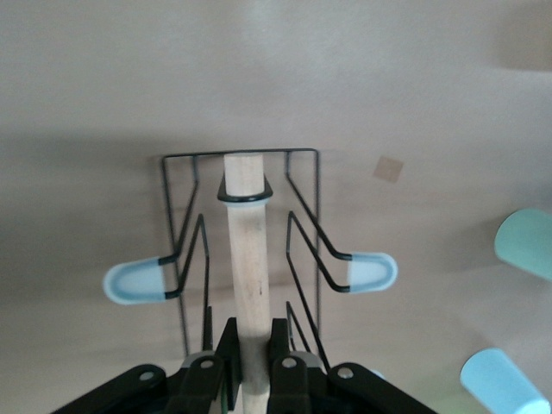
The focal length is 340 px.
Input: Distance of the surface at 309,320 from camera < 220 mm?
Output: No
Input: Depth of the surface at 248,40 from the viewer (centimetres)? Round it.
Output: The depth is 29 cm.
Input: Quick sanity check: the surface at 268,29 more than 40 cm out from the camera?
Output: No
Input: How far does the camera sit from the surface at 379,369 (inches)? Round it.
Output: Estimated at 17 in.
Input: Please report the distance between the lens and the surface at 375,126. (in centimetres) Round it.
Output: 33 cm.
